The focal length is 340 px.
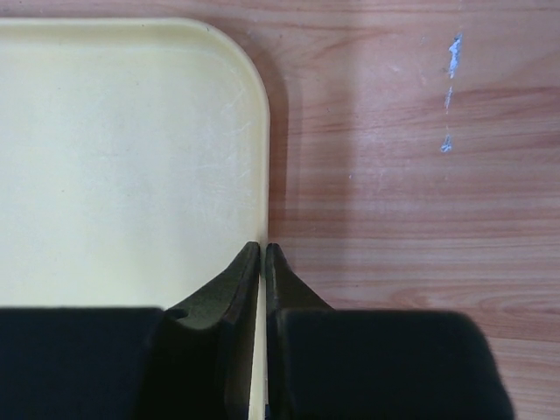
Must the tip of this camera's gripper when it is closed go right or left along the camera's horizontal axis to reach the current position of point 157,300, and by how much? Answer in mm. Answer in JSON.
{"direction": "left", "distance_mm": 55}

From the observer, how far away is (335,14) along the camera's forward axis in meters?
0.124

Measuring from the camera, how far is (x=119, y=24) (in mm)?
132

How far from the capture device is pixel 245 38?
13.0 centimetres

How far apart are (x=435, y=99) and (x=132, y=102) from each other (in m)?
0.121

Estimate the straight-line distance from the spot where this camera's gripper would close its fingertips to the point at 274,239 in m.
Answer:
0.010

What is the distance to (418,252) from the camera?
0.148 meters

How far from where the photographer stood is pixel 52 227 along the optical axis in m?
0.167

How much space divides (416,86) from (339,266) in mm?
82

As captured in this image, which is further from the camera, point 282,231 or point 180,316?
point 282,231

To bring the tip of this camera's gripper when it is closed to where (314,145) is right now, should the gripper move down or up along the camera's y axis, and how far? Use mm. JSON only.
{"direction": "up", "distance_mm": 45}

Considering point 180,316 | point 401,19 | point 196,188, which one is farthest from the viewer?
point 196,188

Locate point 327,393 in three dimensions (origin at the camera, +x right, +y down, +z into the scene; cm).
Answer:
(0.4, 1.6, 2.9)

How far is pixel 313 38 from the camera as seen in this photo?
127 millimetres

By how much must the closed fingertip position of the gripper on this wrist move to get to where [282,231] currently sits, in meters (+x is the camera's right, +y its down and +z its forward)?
(0.009, -0.009, 0.005)

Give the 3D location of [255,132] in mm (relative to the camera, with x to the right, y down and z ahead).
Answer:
(-9, -31, 140)

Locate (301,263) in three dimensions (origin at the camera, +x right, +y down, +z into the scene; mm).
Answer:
(11, 26, 158)

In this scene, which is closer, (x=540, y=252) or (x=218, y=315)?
(x=218, y=315)

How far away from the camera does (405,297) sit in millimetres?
156

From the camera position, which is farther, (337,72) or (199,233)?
(199,233)

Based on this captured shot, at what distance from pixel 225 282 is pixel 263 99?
0.074 m

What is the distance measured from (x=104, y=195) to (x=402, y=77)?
5.44 inches

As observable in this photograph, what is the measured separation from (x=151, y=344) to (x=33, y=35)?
162 mm

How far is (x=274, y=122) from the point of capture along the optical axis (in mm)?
139

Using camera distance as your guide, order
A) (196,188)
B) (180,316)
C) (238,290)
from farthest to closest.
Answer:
(196,188) → (238,290) → (180,316)

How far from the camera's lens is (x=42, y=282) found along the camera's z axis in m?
0.178

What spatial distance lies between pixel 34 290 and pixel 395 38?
211mm
